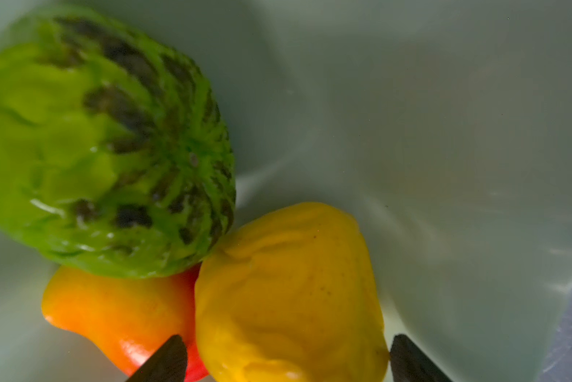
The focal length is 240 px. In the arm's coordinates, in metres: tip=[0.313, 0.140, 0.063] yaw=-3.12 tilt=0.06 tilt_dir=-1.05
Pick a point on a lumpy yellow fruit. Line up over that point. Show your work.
Lumpy yellow fruit: pixel (291, 338)
Going straight down, the gripper lands at: (289, 348)
Offset right in the picture ≈ 0.000 m
Offset up in the picture ≈ 0.017 m
Picture right, in the arm's axes = (cos(yaw), sin(yaw)) = (cos(-3.12), sin(-3.12)) = (-1.000, -0.022)
Picture up, in the arm's axes = (-sin(yaw), cos(yaw)) = (0.022, -1.000)
Move = offset right × picture right + offset up × picture up = 0.000 × (-1.000, -0.022) + 0.017 × (0.022, -1.000) = (0.000, -0.017) m
Target = tip + move = (0.313, 0.140) + (0.000, -0.017) = (0.313, 0.123) m
Distance to move = √(0.000² + (-0.017)²) = 0.017 m
Lined up to begin with (within 0.02 m)? 0.017 < 0.02, so yes
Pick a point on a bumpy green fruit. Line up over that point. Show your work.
Bumpy green fruit: pixel (98, 153)
Going straight down, the gripper lands at: (289, 348)
Offset right in the picture ≈ -0.040 m
Offset up in the picture ≈ 0.073 m
Picture right, in the arm's axes = (cos(yaw), sin(yaw)) = (cos(-3.12), sin(-3.12)) = (-1.000, -0.022)
Picture up, in the arm's axes = (-sin(yaw), cos(yaw)) = (0.022, -1.000)
Move = offset right × picture right + offset up × picture up = -0.040 × (-1.000, -0.022) + 0.073 × (0.022, -1.000) = (0.042, -0.072) m
Target = tip + move = (0.313, 0.140) + (0.042, -0.072) = (0.355, 0.068) m
Distance to move = √(0.042² + (-0.072)²) = 0.083 m
Lined up to begin with (within 0.02 m)? 0.083 ≥ 0.02, so no
